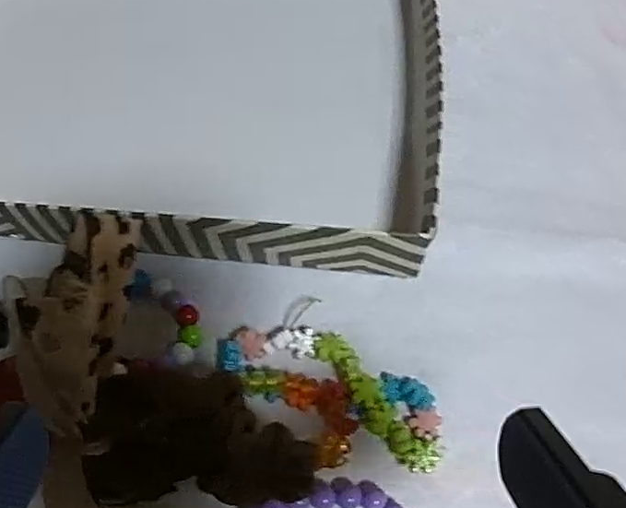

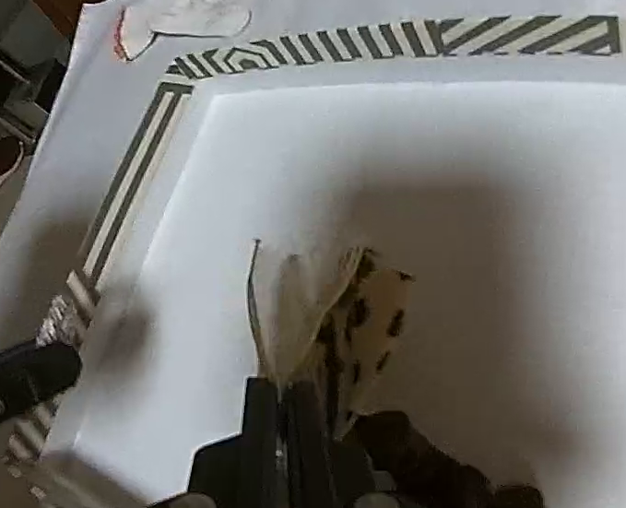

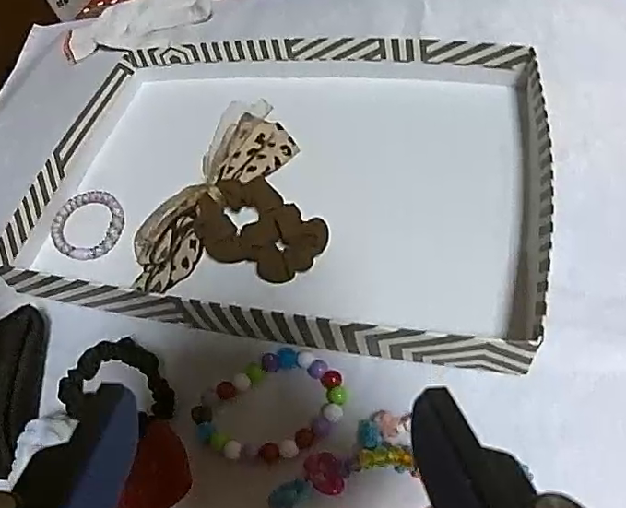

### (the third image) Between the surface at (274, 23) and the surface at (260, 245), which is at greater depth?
The surface at (274, 23)

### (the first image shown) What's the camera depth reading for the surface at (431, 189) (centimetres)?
Approximately 22cm

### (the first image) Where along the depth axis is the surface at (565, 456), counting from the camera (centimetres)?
Approximately 9cm

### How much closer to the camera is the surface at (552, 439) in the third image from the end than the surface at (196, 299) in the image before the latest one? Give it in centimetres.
16cm

